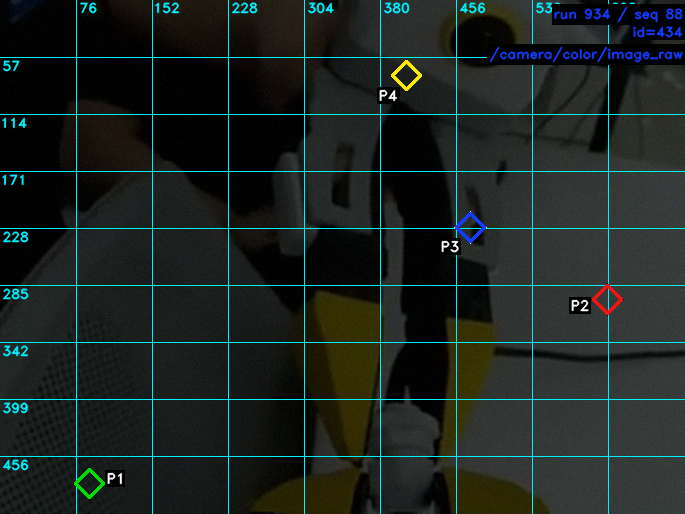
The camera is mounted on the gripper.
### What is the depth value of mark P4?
0.143 metres.

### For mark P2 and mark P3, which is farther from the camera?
Mark P2.

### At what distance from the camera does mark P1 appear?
0.185 metres.

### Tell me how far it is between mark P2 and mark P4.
0.319 metres.

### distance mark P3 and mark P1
0.224 metres.

